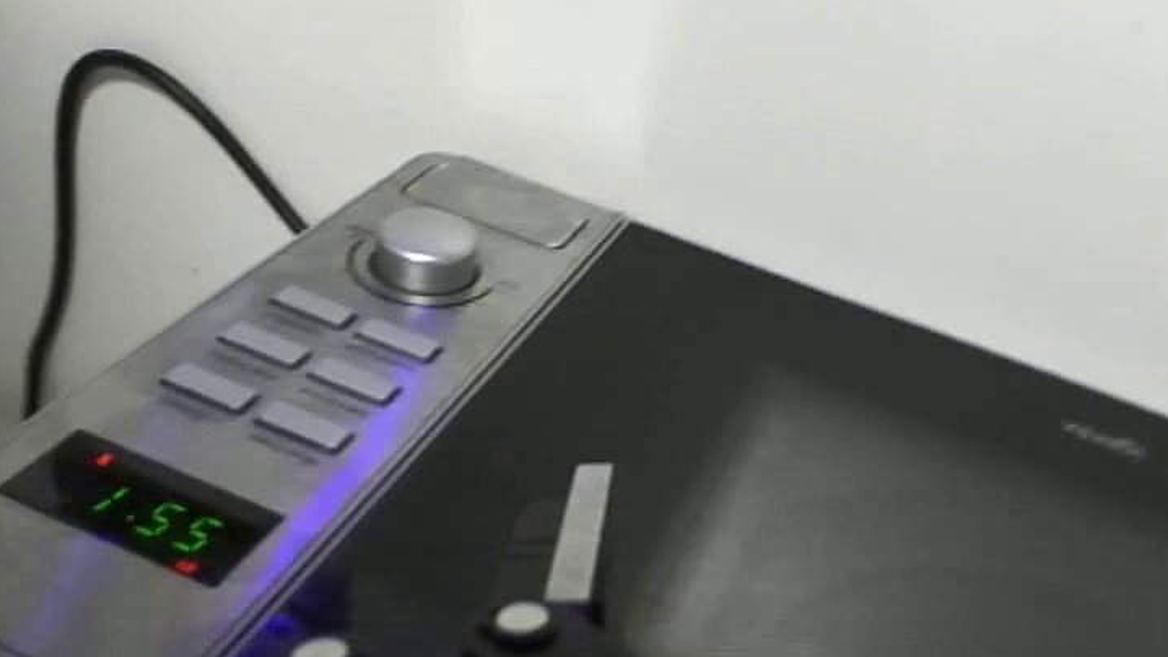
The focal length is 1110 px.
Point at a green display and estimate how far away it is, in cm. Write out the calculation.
Pixel: (145, 503)
Opposite edges: (36, 462), (247, 553)
Span in pixels = sqrt((247 - 36)^2 + (553 - 462)^2) = 230 px
Real span: about 5.3 cm
Depth = focal length * real span / span in pixels = 1110 * 5.3 / 230 = 25.6 cm
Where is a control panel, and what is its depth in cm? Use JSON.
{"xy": [283, 355], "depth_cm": 29.8}
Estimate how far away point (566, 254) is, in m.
0.37
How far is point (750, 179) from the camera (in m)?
0.40
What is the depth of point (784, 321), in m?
0.38
